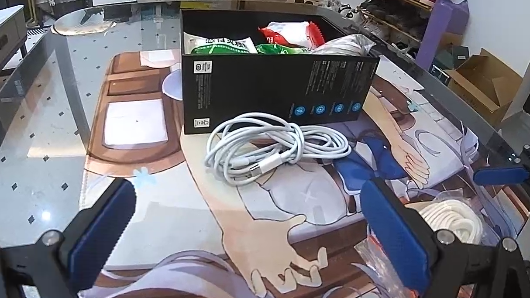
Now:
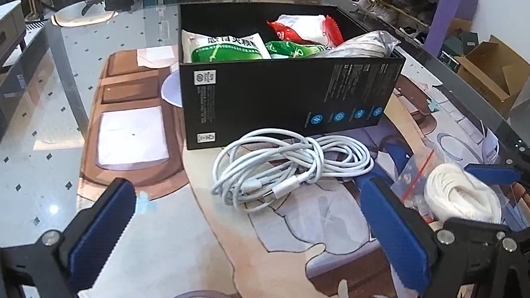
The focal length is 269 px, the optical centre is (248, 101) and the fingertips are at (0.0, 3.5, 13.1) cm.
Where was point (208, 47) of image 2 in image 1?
[205, 46]
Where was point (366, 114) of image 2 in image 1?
[346, 108]
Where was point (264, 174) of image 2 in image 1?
[252, 153]
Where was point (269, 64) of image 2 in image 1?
[257, 58]
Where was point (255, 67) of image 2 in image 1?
[245, 60]
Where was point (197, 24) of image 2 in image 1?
[196, 27]
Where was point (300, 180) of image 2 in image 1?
[283, 159]
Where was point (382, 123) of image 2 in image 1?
[361, 118]
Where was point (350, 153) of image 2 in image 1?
[330, 140]
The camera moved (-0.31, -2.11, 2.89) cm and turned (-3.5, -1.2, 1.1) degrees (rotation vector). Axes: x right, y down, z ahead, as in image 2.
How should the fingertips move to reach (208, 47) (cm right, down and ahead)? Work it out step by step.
Same point in image 1: (205, 46)
Lens distortion: small
With the camera's turn undone = (205, 46) rotated by (3.5, 1.2, -1.1) degrees = (209, 30)
Shift in y = 30 - 47 = -17 px
Pixels from centre = 30 - 101 = -71 px
Depth = (focal length * move down - pixels from centre * move ahead) / shift = (269 * (-2.11) - (-71) * 2.89) / (-17) = (-567.59 - (-205.19)) / (-17) = -362.4 / (-17) = 21.3 cm
Right of the camera: about -3.3 cm
Down from the camera: about -4.4 cm
From the fingertips = (right, down, depth) - fingertips = (-3.3, -4.4, 21.3) - (0.0, 3.5, 13.1) = (-3.3, -7.9, 8.2) cm
Between the fingers? no
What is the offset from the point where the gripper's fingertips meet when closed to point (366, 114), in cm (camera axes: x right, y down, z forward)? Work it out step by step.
Same point in image 1: (346, 108)
Lens distortion: small
With the camera's turn undone = (346, 108) rotated by (3.5, 1.2, -1.1) degrees = (352, 90)
Shift in y = 90 - 114 = -24 px
Pixels from centre = 90 - 101 = -11 px
Depth = (focal length * move down - pixels from centre * move ahead) / shift = (269 * (-2.11) - (-11) * 2.89) / (-24) = (-567.59 - (-31.79)) / (-24) = -535.8 / (-24) = 22.3 cm
Right of the camera: about 10.5 cm
Down from the camera: about 1.2 cm
From the fingertips = (right, down, depth) - fingertips = (10.5, 1.2, 22.3) - (0.0, 3.5, 13.1) = (10.5, -2.3, 9.2) cm
Between the fingers? no
